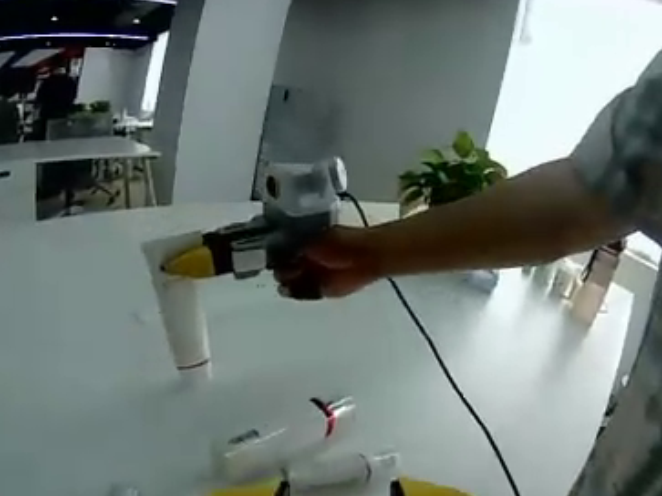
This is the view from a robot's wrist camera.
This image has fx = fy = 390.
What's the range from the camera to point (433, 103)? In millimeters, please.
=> About 2619 mm
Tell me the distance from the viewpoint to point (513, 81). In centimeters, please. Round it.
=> About 223 cm
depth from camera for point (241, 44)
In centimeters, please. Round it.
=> About 250 cm
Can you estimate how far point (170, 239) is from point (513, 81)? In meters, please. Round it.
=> About 2.60 m
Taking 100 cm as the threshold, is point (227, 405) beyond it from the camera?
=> Nope
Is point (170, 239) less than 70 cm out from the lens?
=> Yep
